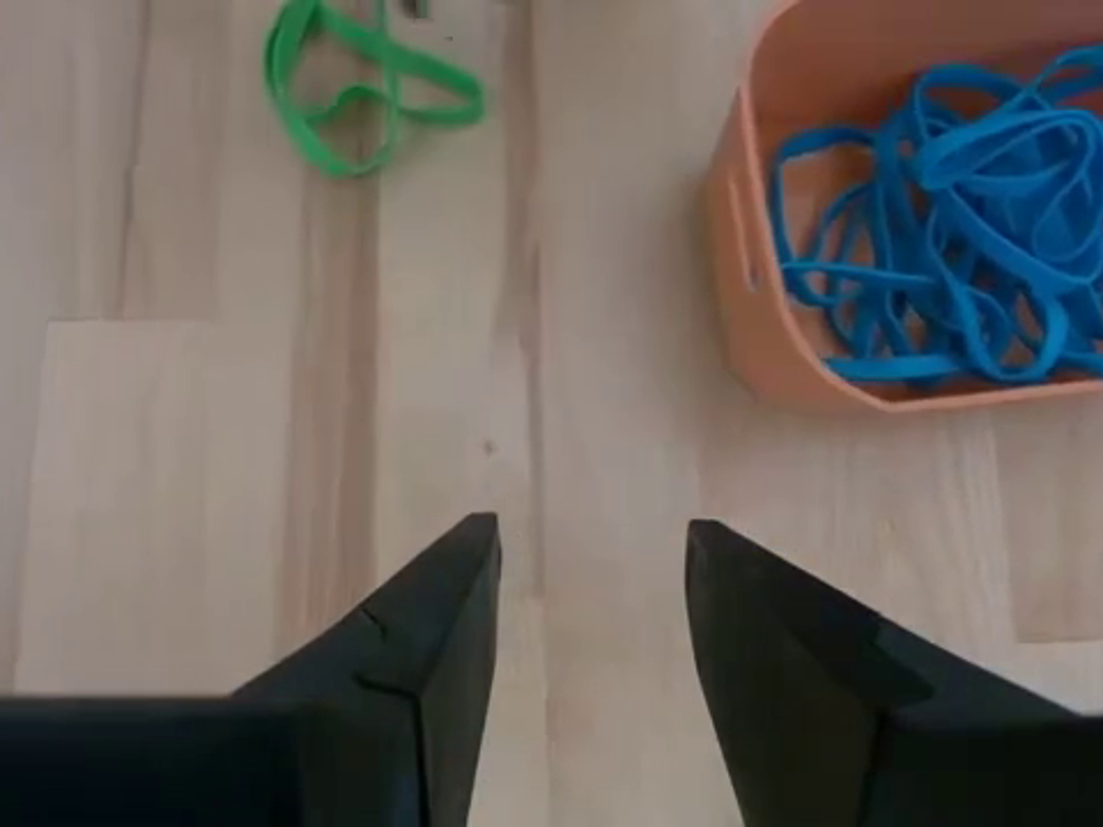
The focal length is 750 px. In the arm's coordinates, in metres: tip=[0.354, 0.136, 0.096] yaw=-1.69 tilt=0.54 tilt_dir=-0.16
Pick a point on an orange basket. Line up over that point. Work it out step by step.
Orange basket: at (844, 49)
Spot straight below the gripper: (559, 546)
Offset right in the image: about 0.074 m
Offset up in the image: about 0.129 m
Image right, in the arm's axes = (cos(yaw), sin(yaw)) = (cos(-1.69), sin(-1.69)) = (-0.119, -0.993)
Image up, in the arm's axes = (-sin(yaw), cos(yaw)) = (0.993, -0.119)
Move = offset right * image right + offset up * image up = 0.074 * (-0.119, -0.993) + 0.129 * (0.993, -0.119) = (0.119, -0.089) m
Goal = tip + move = (0.354, 0.136) + (0.119, -0.089) = (0.473, 0.047) m
Length of the move = sqrt(0.119^2 + (-0.089)^2) = 0.149 m
Already lined up (within 0.02 m)? 0.149 >= 0.02, so no
